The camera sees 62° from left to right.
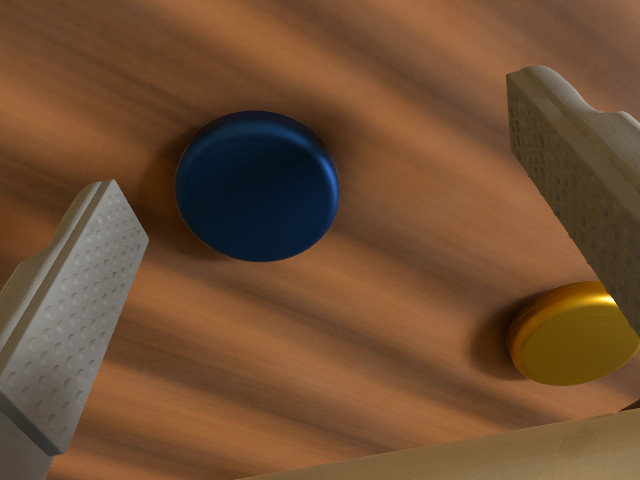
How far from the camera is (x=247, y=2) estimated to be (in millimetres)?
141

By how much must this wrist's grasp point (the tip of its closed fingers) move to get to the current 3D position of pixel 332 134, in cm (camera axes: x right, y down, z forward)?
(0.6, -1.2, 1.9)

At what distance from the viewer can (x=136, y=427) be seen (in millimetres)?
247

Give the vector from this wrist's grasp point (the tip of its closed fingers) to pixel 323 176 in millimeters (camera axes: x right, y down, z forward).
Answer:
(3, 1, 16)

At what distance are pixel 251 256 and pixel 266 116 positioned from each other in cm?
4.8

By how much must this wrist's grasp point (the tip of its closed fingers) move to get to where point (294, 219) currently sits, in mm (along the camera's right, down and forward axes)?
(-6, 14, 25)

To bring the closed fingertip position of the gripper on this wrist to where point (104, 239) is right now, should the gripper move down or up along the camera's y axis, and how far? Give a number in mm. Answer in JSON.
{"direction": "down", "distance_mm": 20}

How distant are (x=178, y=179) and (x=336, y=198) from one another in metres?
0.05

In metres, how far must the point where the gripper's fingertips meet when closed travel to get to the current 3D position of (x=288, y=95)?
0.03

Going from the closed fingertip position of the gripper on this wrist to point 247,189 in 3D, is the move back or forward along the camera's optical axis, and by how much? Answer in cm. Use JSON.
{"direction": "forward", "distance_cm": 1.8}

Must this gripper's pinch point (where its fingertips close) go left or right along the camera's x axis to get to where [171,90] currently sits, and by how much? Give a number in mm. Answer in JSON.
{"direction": "left", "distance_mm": 40}

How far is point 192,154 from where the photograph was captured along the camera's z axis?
0.16 meters

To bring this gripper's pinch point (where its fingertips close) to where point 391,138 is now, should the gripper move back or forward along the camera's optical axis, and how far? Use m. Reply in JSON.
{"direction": "forward", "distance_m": 0.020}

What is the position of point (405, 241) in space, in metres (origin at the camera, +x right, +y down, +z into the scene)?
(0.030, 0.001, 0.188)

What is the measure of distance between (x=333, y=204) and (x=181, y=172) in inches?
1.86

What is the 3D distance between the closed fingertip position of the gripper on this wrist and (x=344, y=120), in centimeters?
2.4

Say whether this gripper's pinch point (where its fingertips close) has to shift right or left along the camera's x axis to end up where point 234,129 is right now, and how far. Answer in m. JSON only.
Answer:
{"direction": "left", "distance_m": 0.022}

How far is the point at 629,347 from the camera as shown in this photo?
210mm

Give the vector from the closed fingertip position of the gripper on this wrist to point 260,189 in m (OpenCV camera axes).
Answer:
(-0.016, 0.005, 0.018)

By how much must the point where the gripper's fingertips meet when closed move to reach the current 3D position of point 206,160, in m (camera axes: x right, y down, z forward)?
(-0.031, -0.003, 0.012)
